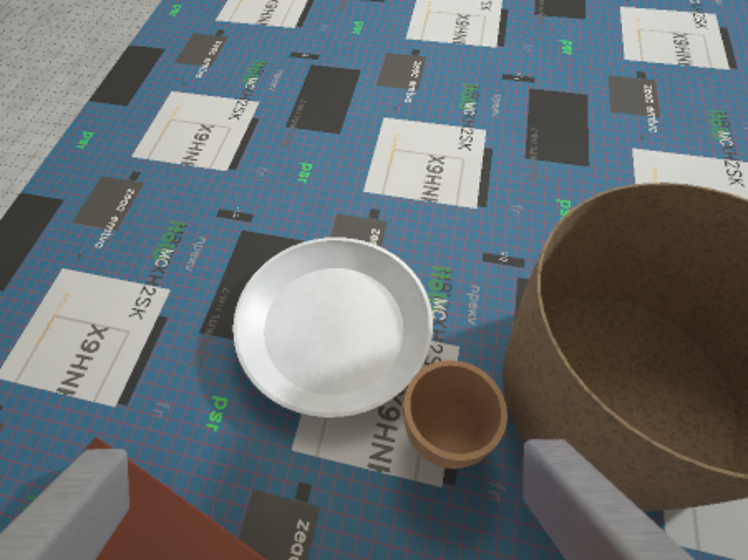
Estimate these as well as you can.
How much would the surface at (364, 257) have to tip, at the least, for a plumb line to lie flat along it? 51 degrees
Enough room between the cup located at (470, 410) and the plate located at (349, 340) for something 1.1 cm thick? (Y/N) N
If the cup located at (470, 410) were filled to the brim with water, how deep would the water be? 4.1 cm
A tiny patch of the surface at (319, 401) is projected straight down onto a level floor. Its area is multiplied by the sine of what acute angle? 53 degrees
